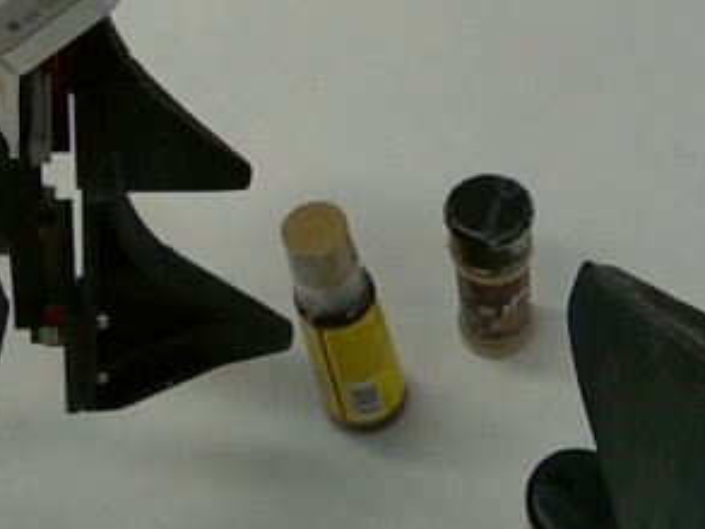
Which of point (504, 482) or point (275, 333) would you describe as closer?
point (275, 333)

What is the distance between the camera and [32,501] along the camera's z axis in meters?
0.50

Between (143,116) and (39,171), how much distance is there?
89mm

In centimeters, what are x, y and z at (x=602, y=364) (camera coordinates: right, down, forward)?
(3.5, 1.4, 13.8)

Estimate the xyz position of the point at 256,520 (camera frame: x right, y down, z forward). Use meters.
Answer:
(-0.048, 0.124, 0.481)

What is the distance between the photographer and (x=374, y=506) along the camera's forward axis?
477 mm

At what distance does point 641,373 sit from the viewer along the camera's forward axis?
124 mm

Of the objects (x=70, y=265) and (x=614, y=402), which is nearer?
(x=614, y=402)

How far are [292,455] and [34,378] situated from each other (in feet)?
0.53

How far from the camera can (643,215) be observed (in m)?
0.55

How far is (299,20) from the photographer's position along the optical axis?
2.247 ft

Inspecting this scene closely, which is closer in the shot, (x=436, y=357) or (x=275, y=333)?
(x=275, y=333)

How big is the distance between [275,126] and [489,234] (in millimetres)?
241

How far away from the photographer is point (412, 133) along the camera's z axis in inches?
23.87

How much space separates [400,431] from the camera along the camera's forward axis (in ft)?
1.63

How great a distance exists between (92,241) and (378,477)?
0.23m

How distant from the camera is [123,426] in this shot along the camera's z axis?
0.52 meters

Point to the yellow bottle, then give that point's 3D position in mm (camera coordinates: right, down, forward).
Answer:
(345,325), at (-4, 26, 418)
